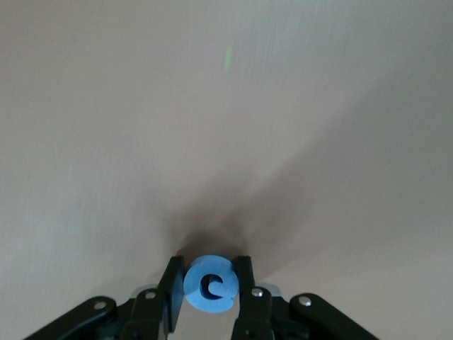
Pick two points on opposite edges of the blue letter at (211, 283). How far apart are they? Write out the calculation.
Actual size ≈ 3.1 cm
Edges: (211, 255), (211, 312)
Size in the image = 312 − 255 = 57 px
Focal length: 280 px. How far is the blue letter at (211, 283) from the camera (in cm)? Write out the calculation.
Depth = focal length × actual size ÷ size in the image = 280 × 3.1 ÷ 57 = 15.2 cm
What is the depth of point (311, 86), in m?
0.148
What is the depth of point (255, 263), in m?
0.162
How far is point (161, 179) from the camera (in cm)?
15.5
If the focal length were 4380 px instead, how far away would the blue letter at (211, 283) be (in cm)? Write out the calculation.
Depth = focal length × actual size ÷ size in the image = 4380 × 3.1 ÷ 57 = 238.2 cm
